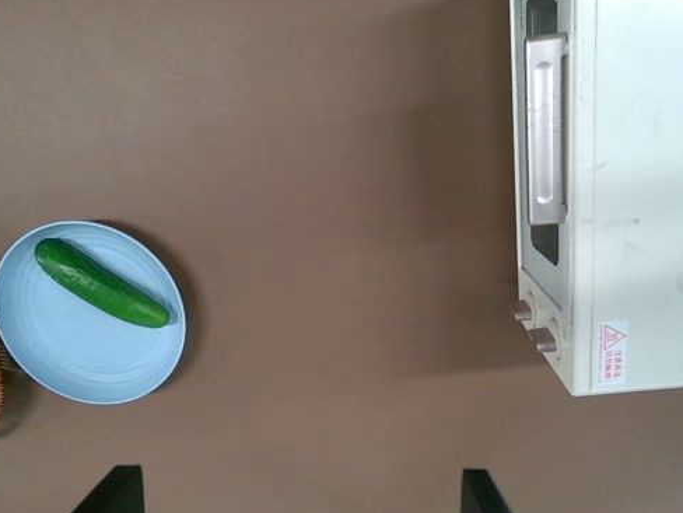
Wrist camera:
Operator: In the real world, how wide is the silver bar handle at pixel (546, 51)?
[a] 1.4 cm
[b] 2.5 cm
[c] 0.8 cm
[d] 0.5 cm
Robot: [b] 2.5 cm
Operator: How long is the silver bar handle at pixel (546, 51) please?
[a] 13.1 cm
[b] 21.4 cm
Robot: [a] 13.1 cm
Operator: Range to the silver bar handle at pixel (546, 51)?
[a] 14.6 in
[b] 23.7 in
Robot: [a] 14.6 in
